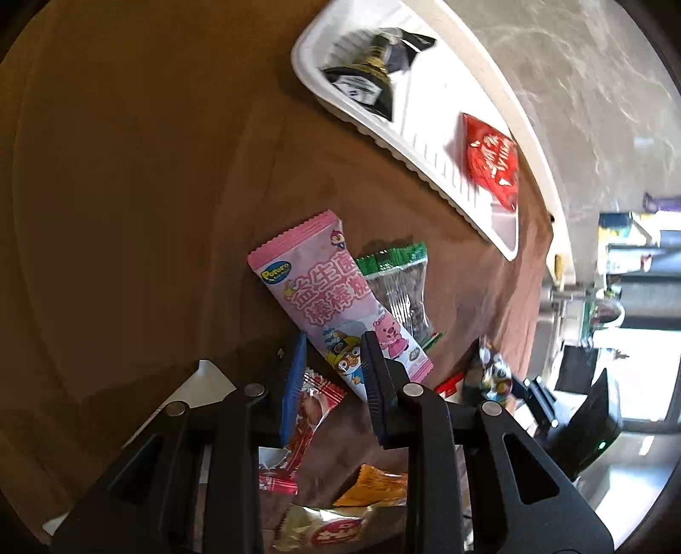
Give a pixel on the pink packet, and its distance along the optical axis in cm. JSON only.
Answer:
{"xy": [336, 307], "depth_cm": 12.1}

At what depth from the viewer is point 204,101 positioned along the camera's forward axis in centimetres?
9.1

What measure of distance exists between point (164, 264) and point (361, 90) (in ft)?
0.42

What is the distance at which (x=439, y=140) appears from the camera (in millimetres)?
198

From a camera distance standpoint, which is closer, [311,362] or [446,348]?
[311,362]

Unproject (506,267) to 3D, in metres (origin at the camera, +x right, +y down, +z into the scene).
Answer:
(0.220, -0.008, 0.285)

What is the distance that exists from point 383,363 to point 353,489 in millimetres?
134

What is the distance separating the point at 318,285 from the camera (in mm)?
119

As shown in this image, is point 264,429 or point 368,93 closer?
point 264,429

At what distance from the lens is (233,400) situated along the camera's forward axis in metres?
0.07

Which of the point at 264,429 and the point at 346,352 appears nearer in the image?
the point at 264,429

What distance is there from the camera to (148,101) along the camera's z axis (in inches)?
2.98

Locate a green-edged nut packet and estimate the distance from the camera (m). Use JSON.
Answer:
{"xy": [402, 289], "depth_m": 0.151}

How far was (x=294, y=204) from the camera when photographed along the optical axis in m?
0.12

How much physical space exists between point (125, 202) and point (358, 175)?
0.12 m

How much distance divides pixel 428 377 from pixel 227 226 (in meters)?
0.18

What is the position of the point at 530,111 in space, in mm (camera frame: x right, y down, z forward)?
(278, -229, 242)

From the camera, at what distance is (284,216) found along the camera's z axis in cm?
11.9

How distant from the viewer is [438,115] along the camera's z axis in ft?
0.66
